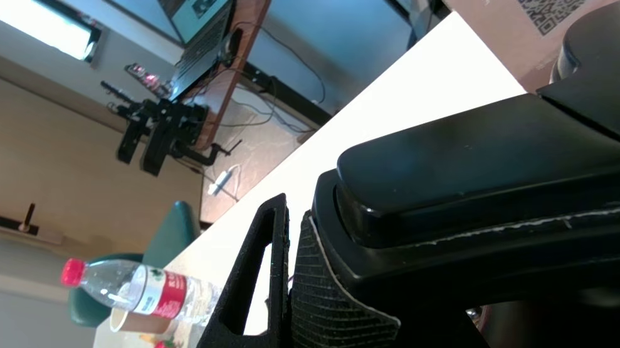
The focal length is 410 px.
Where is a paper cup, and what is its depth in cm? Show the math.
Location: (128, 321)
Endpoints: (110, 319), (168, 329)
Size in pixels = √((168 - 110)² + (329 - 319)²) = 59 px
Actual size ≈ 9.8 cm
Distance from the camera = focal length × actual size / size in pixels = 410 × 9.8 / 59 = 68.1 cm
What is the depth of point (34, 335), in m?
1.849
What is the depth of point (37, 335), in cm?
185.6
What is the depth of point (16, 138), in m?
2.298
